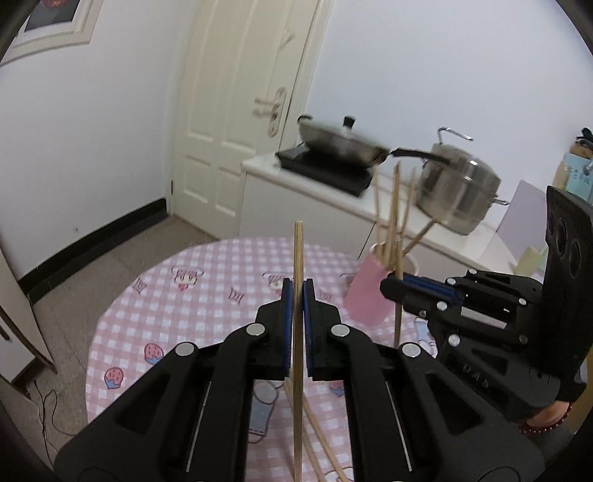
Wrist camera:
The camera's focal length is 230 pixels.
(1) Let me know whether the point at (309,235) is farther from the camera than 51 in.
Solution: No
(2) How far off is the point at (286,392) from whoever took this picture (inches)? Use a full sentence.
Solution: From the lens, the point at (286,392) is about 8.5 in away.
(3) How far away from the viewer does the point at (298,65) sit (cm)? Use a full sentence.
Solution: The distance from the camera to the point at (298,65) is 86.0 cm.
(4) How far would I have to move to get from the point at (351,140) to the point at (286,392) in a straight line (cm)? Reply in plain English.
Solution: Straight-line distance, the point at (351,140) to the point at (286,392): 58.8 cm.
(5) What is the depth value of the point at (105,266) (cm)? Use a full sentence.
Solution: In this image, the depth of the point at (105,266) is roughly 100.0 cm.
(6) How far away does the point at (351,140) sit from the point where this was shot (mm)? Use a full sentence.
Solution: Looking through the camera, the point at (351,140) is about 585 mm away.
